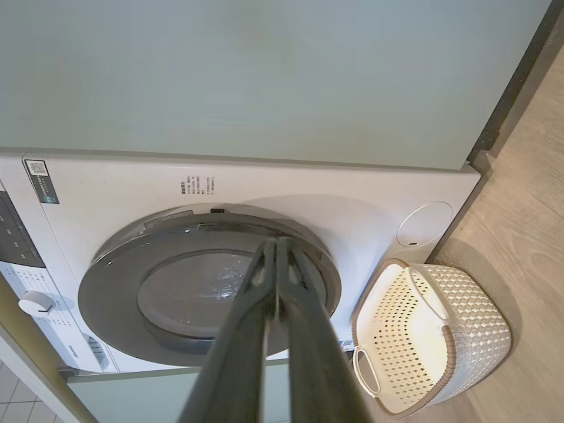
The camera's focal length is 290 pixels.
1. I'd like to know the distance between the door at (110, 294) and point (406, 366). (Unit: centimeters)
61.2 centimeters
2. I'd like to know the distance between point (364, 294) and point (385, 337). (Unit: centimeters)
13.2 centimeters
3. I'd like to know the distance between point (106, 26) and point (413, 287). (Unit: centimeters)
51.5 centimeters
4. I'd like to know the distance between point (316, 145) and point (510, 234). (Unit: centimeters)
35.8 centimeters
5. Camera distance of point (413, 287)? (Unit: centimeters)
44.9 centimeters
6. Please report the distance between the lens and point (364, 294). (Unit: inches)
24.9 inches
